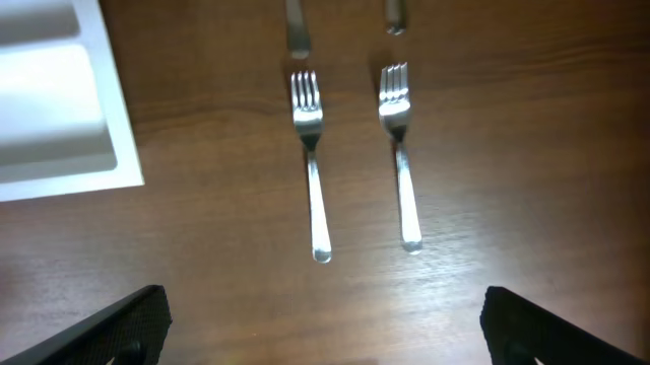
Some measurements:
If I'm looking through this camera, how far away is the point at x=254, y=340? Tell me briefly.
From where the picture was taken, the point at x=254, y=340 is about 37.3 centimetres away.
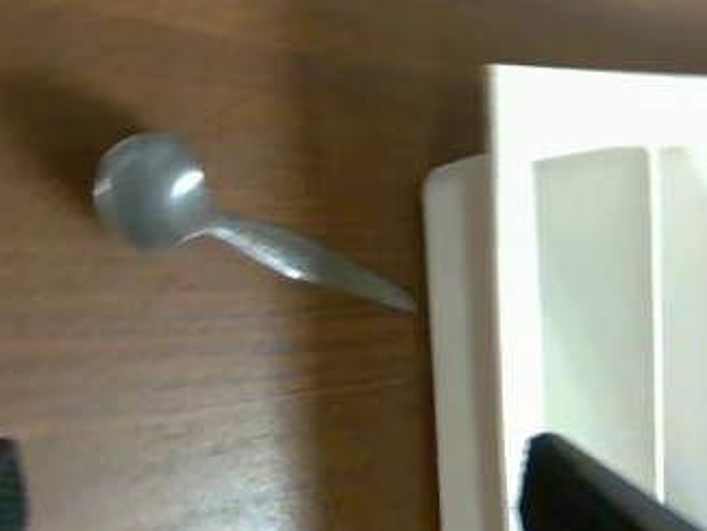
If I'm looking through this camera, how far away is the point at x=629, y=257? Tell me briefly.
From where the picture was taken, the point at x=629, y=257 is about 25.2 centimetres away.
